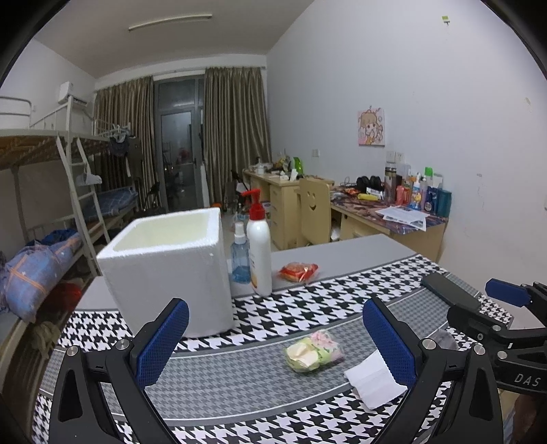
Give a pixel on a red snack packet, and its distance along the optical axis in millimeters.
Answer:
[298, 272], 436 millimeters

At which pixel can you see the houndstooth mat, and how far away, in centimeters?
(308,307), 36.2 centimeters

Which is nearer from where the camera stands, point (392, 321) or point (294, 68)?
point (392, 321)

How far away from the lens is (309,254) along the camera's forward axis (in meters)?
0.56

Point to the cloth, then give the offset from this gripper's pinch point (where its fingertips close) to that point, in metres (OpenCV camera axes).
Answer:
(374, 383), offset (0.122, 0.143, 0.060)

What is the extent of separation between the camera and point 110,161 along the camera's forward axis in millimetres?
2721

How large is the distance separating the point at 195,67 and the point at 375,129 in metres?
3.41

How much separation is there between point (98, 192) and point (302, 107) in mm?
3701

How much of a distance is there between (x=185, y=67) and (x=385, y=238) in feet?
13.52

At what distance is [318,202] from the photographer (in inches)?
46.86

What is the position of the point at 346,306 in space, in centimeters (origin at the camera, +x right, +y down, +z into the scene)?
(13.1, 12.7, 35.8)

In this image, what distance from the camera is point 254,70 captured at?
3003 mm

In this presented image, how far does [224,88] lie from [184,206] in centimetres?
233.3

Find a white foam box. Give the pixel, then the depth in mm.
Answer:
[168,270], 233 mm

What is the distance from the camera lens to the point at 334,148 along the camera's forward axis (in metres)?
1.88

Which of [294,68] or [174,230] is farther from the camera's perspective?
[294,68]

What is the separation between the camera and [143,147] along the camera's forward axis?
2.87 meters

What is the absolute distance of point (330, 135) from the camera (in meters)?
1.88

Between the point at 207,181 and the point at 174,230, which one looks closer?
the point at 174,230

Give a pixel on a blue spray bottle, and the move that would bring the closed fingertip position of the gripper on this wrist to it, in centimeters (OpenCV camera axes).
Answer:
(240,256), offset (-7.0, 0.4, 29.5)

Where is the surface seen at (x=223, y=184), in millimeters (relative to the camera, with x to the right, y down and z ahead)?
(-919, -946, 3588)

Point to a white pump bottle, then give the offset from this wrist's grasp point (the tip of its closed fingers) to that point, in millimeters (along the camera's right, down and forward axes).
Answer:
(259, 246), offset (-27, -20, 227)

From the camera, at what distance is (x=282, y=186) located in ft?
5.99
